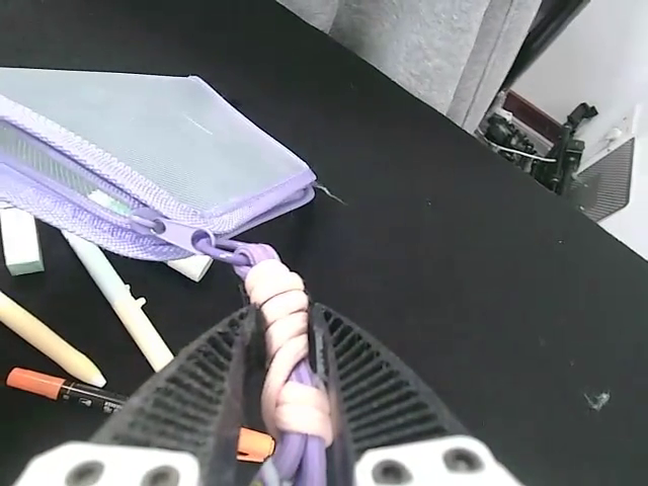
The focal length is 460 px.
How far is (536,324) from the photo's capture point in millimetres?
356

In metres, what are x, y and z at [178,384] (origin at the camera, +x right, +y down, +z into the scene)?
(-0.029, 0.029, 0.094)

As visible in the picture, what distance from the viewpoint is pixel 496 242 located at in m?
0.38

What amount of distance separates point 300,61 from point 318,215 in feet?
0.50

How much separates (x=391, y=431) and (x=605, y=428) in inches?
13.19

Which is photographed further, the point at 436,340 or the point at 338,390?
the point at 436,340

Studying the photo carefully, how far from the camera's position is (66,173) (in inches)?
6.32

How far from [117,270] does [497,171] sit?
1.065 ft

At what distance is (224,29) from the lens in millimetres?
391

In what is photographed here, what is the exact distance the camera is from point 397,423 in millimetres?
84

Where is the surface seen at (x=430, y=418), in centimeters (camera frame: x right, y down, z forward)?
(2.1, 3.3, 8.6)

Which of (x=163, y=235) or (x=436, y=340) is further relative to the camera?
(x=436, y=340)

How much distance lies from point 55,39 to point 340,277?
0.890 ft

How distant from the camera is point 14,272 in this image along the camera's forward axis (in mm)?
260

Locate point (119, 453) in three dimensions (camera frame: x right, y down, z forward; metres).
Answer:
(-0.032, 0.034, 0.074)

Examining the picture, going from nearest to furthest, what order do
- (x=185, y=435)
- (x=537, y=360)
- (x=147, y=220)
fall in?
1. (x=185, y=435)
2. (x=147, y=220)
3. (x=537, y=360)

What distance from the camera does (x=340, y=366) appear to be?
10.1 centimetres

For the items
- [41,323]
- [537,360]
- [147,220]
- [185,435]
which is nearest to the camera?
[185,435]

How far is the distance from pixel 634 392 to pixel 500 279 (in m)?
0.13

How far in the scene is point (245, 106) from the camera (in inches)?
14.29

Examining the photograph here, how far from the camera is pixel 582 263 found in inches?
15.68

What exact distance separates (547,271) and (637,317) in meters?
0.09
